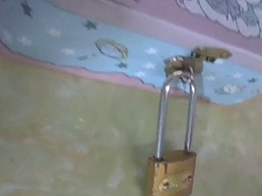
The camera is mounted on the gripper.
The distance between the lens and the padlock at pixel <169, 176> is 8.4 inches.
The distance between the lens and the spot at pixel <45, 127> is 8.0 inches.
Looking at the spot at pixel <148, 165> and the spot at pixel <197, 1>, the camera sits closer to the spot at pixel <197, 1>.
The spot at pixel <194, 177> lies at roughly 9.7 inches from the camera.
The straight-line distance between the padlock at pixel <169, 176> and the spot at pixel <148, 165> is 0.5 inches.
